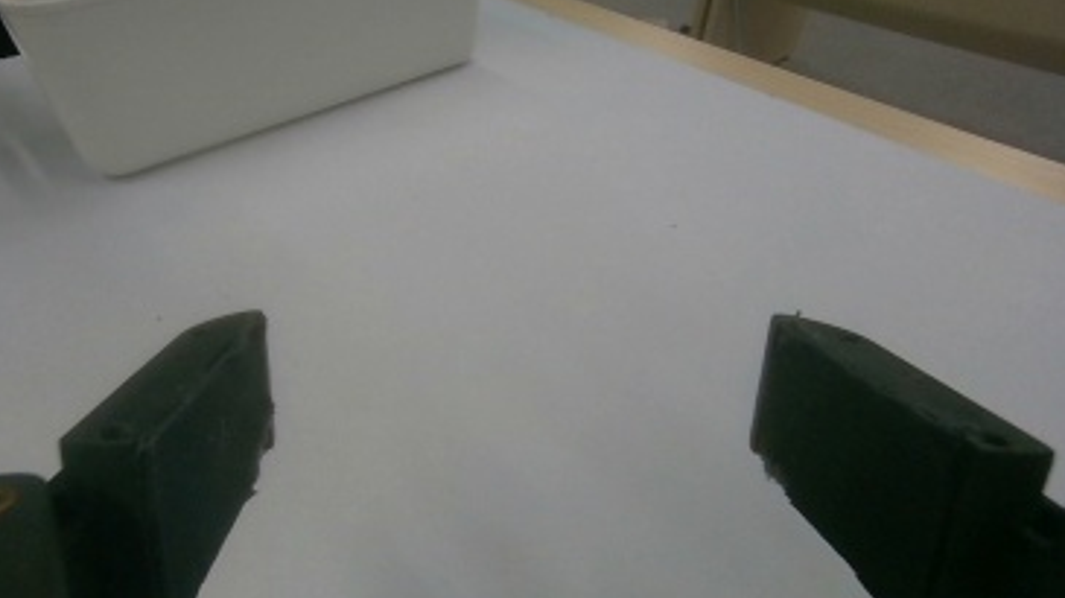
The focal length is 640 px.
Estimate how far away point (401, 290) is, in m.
0.278
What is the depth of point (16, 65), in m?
0.446
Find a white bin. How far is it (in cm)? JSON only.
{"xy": [185, 48], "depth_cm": 32.2}
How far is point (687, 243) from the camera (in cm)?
30.1
